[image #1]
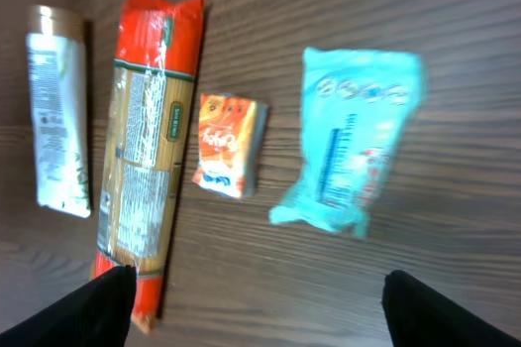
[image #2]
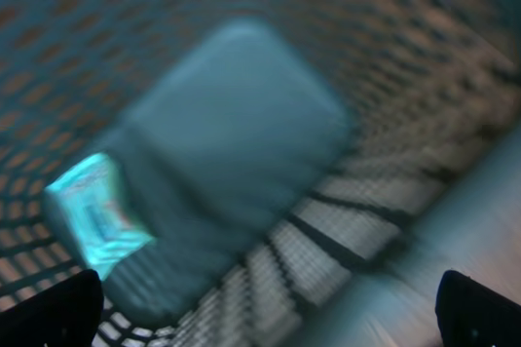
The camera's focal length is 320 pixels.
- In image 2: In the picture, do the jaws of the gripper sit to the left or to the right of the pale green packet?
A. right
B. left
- A.
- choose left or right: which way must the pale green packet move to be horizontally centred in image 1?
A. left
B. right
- A.
